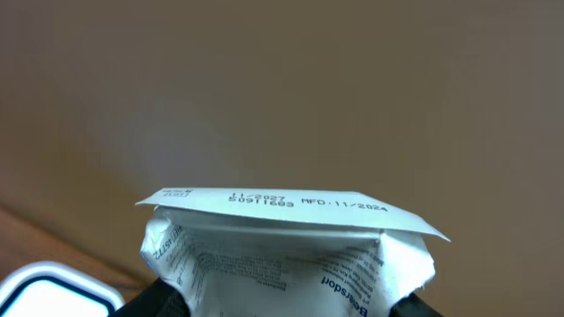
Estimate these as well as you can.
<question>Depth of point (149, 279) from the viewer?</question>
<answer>32.9 centimeters</answer>
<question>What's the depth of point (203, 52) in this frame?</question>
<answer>18.5 centimeters</answer>
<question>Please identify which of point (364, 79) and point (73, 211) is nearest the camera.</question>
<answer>point (364, 79)</answer>
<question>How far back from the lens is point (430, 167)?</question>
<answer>21.9 centimeters</answer>
